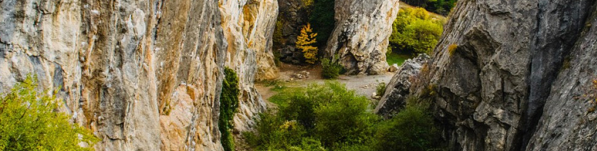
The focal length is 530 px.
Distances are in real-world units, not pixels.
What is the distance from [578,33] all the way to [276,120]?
13.8 metres

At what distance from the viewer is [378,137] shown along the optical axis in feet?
74.4

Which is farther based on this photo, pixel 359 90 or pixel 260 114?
pixel 359 90

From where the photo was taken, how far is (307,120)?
86.7 ft

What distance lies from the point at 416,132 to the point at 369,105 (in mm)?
8978

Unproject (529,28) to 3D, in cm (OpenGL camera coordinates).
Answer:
(834, 167, -1837)

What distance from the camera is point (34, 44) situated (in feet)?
32.4

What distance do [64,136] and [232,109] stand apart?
15076 millimetres

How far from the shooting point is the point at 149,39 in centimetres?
1364

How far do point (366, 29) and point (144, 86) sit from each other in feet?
93.4

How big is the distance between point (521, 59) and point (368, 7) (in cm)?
2247

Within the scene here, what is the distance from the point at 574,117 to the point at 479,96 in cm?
501

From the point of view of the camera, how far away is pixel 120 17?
39.6 ft

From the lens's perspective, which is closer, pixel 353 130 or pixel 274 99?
pixel 353 130

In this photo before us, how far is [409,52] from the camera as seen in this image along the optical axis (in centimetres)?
4963

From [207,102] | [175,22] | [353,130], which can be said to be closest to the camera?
[175,22]

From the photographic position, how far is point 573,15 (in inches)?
710

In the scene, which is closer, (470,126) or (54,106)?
(54,106)

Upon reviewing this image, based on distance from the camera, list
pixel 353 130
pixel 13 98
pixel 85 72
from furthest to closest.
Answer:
1. pixel 353 130
2. pixel 85 72
3. pixel 13 98

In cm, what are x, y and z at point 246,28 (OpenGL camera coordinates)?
(-304, 282, -3193)

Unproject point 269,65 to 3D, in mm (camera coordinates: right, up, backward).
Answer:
(-2030, 777, -38954)

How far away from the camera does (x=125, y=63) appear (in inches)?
487

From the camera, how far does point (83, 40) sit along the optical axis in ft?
36.6
